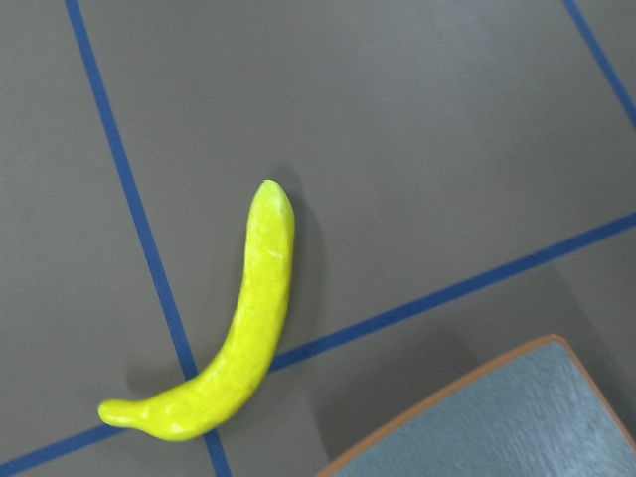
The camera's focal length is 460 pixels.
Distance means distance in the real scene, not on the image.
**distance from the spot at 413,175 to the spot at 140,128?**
221 mm

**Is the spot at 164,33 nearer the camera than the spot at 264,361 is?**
no

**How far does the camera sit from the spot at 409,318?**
344 mm

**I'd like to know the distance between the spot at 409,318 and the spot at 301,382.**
93 mm

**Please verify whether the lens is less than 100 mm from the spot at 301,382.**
no

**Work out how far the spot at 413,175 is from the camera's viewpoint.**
366 mm

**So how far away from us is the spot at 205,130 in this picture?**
370 mm

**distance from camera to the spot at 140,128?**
369 mm

